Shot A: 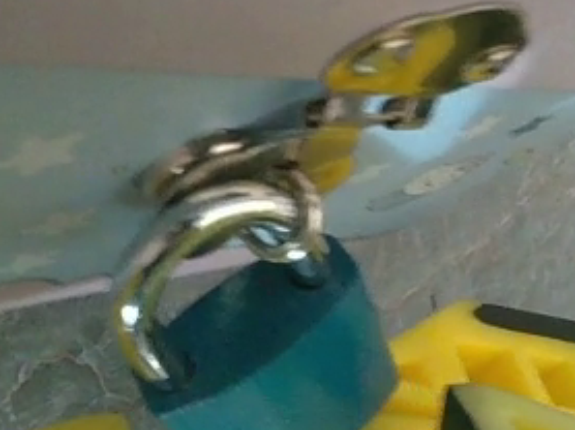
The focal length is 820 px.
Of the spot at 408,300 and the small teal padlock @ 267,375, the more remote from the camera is the spot at 408,300.
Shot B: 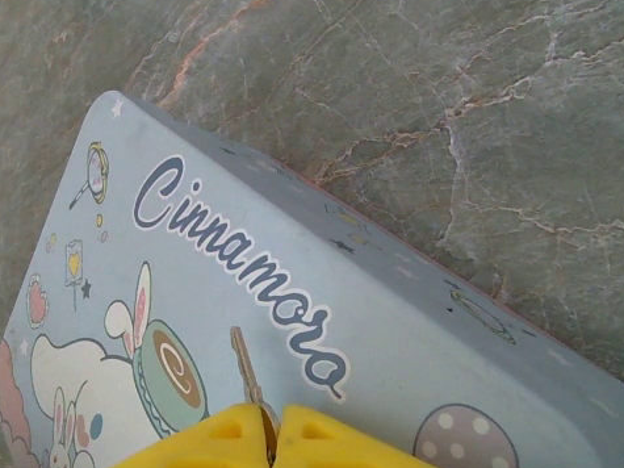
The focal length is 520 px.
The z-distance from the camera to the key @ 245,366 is 0.107 m.
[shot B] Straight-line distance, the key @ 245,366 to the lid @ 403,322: 0.036 m.
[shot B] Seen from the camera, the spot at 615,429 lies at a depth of 0.088 m.
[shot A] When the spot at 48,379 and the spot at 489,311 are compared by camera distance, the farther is the spot at 48,379.
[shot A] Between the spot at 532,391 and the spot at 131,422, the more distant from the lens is the spot at 131,422.
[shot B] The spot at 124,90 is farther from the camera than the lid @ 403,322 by 0.211 m.
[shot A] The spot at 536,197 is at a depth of 0.354 m.
